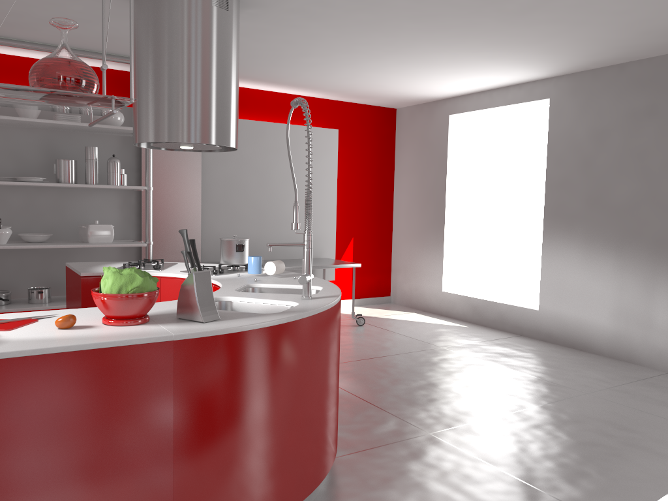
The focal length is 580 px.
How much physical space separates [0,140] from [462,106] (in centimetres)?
472

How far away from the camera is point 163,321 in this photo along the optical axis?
208 cm

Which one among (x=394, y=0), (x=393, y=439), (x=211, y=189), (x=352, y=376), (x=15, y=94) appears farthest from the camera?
(x=211, y=189)

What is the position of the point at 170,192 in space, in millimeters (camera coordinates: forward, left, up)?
(5777, 1632, 583)

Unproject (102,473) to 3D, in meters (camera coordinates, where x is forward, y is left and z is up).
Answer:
(1.79, 0.72, -0.69)

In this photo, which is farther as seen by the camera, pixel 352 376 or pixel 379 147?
pixel 379 147

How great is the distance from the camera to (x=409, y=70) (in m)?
5.51

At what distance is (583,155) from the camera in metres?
5.37

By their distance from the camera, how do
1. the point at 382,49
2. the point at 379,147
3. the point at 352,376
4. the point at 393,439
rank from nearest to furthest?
the point at 393,439
the point at 352,376
the point at 382,49
the point at 379,147

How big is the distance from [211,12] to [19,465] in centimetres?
264

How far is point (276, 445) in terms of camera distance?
220 cm

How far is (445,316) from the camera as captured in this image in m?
6.96

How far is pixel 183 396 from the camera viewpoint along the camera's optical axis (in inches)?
75.3

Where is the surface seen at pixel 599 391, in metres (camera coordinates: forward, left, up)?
(4.22, -1.94, -1.03)

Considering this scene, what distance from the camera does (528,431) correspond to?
3.43m

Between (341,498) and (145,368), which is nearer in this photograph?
(145,368)

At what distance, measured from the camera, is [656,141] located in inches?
189

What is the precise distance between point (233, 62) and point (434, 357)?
300 centimetres

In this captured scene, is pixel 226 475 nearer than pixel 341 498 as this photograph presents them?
Yes

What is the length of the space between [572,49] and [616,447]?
3073 mm

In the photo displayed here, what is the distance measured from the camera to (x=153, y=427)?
1865mm

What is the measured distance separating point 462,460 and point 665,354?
108 inches

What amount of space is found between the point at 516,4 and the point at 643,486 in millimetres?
2845
